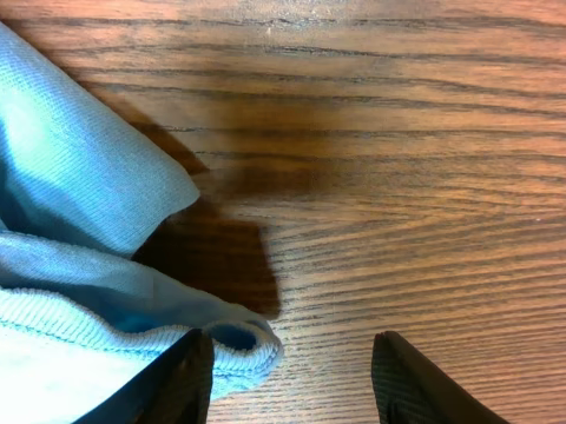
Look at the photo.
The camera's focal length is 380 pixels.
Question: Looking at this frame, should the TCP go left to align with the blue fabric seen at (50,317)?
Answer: yep

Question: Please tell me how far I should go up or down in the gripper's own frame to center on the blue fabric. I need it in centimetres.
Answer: Move 1.1cm up.

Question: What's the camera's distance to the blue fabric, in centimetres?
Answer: About 8.9cm from the camera.

